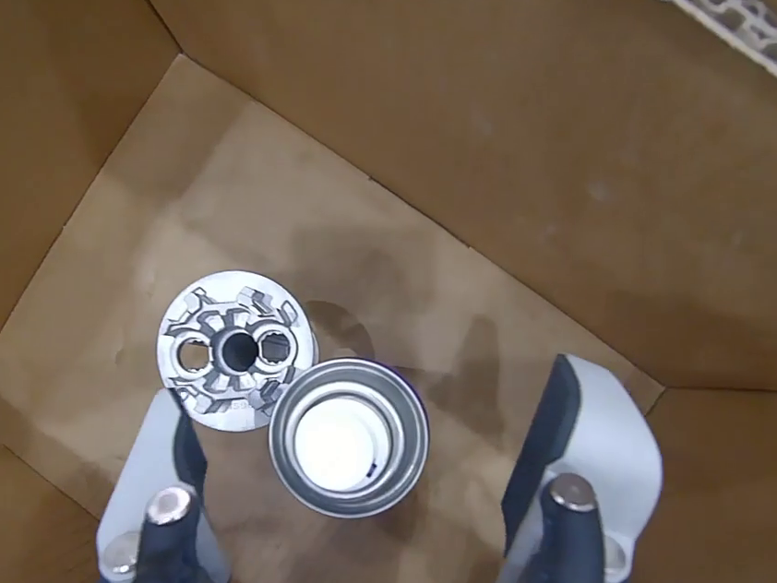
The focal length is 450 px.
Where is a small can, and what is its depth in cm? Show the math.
Position in the image: (347, 434)
Edge pixels: (293, 494), (406, 382)
Span in the image = √((406 - 293)² + (494 - 382)²) = 159 px
Physical span ≈ 4.0 cm
Distance = focal length × physical span / span in the image = 450 × 4.0 / 159 = 11.3 cm
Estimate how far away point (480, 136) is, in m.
0.12
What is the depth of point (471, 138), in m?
0.13
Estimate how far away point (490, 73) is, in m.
0.10
